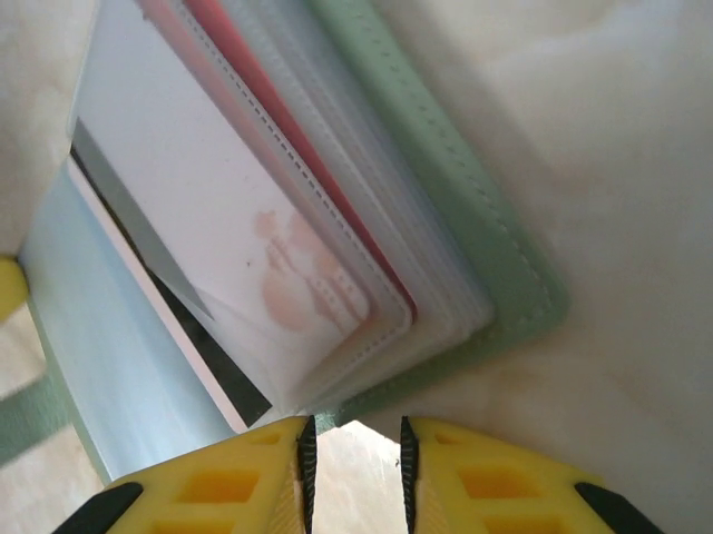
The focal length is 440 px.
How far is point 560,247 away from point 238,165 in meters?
0.060

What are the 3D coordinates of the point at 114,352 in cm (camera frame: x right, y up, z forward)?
(-7.1, -2.3, 12.7)

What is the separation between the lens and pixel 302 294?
0.083m

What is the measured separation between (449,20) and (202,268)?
69mm

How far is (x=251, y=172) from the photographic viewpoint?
8.2 centimetres

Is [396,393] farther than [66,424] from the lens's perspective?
No

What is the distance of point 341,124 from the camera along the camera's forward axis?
76mm

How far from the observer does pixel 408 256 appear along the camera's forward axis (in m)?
0.075

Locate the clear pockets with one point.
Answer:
(279, 200)

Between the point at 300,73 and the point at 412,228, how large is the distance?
0.109ft

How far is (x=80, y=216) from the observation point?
0.122m

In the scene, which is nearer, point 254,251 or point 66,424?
point 254,251

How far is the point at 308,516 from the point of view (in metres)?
0.094

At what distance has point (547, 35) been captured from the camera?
0.234 feet

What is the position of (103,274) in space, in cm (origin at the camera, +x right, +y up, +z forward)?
(-7.0, -0.1, 12.0)

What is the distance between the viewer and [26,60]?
0.144 metres

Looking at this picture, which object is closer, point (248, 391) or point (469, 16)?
point (469, 16)

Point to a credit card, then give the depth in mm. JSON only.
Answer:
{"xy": [189, 334], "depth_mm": 104}

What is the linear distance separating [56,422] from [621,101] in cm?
20.4
